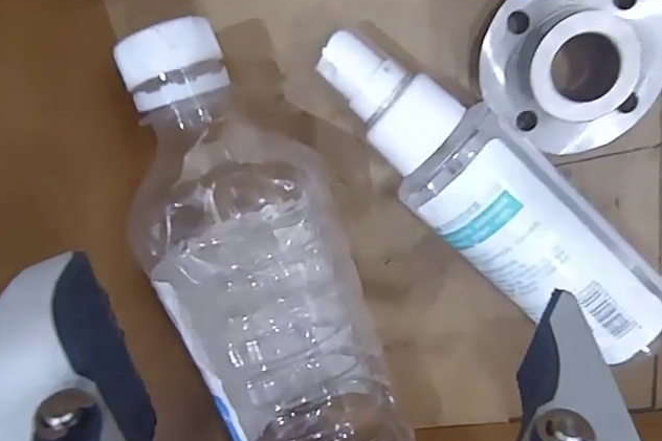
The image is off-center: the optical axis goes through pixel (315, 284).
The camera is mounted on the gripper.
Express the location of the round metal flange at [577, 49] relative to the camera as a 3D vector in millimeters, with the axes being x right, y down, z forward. (77, -71, 150)
